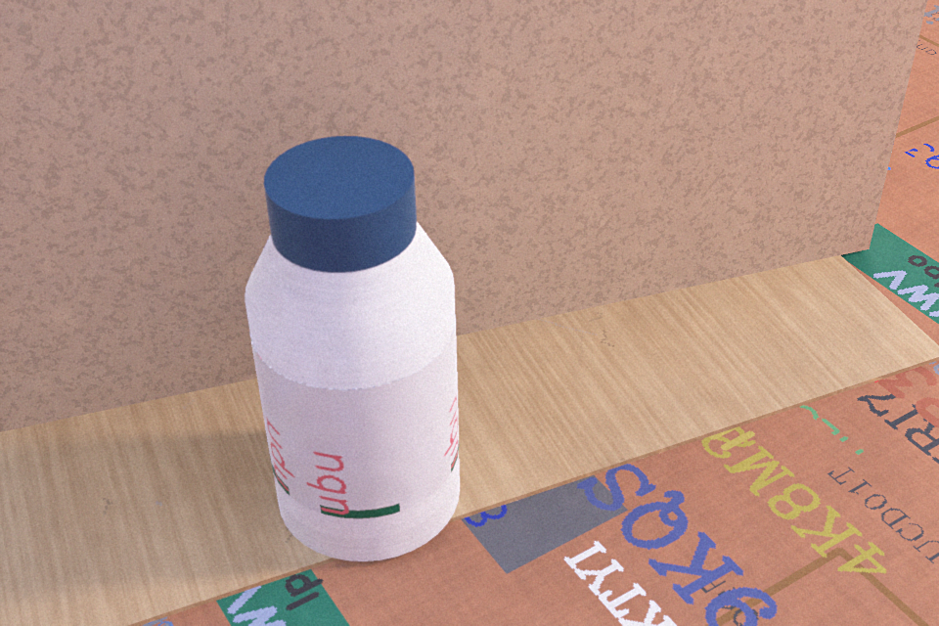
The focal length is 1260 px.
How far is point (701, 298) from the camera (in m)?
0.366
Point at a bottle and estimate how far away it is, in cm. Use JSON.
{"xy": [355, 352], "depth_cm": 25.2}
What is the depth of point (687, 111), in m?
0.330
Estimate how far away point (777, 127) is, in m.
0.343
